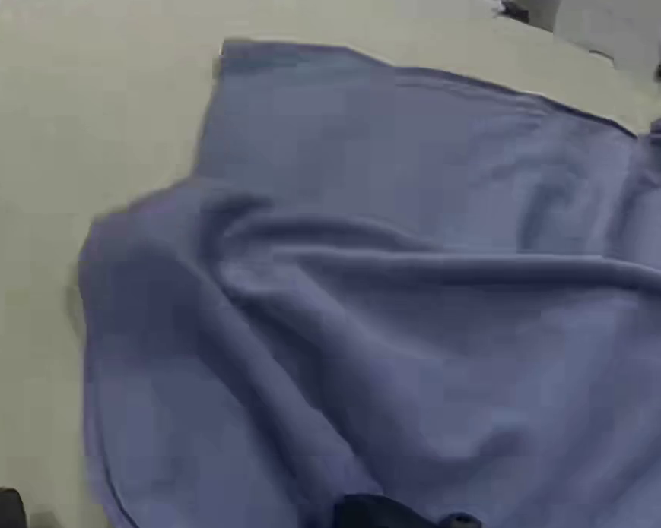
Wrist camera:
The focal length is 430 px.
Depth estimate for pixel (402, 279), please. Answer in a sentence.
Pixel (402, 279) appears at a camera distance of 15.5 cm.
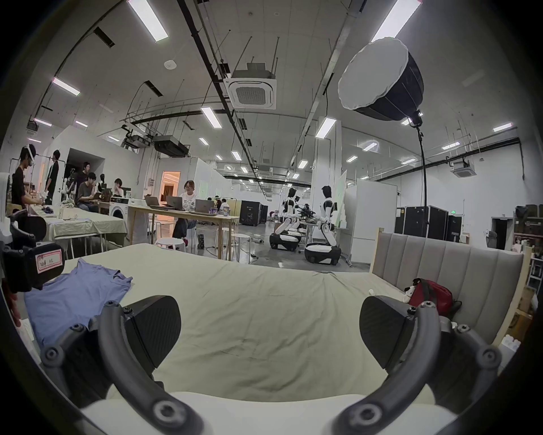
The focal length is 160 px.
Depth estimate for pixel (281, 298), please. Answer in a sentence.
Pixel (281, 298) appears at a camera distance of 69.5 cm.
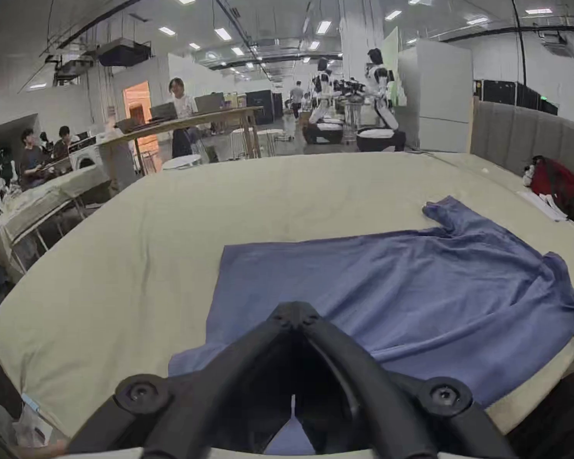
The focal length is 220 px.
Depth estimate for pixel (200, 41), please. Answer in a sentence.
Pixel (200, 41) appears at a camera distance of 568.4 cm.
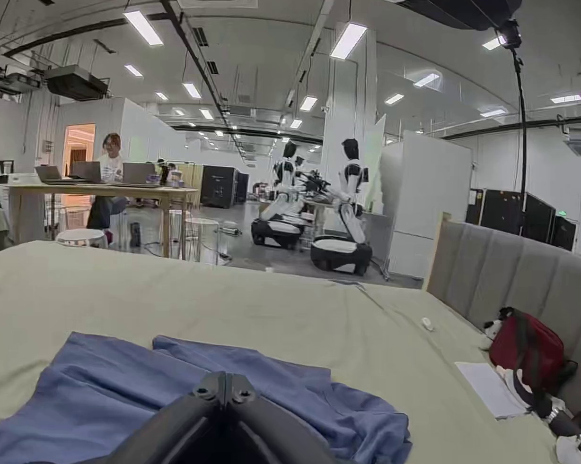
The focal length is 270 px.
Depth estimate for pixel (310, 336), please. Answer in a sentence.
Pixel (310, 336) appears at a camera distance of 64.3 cm.
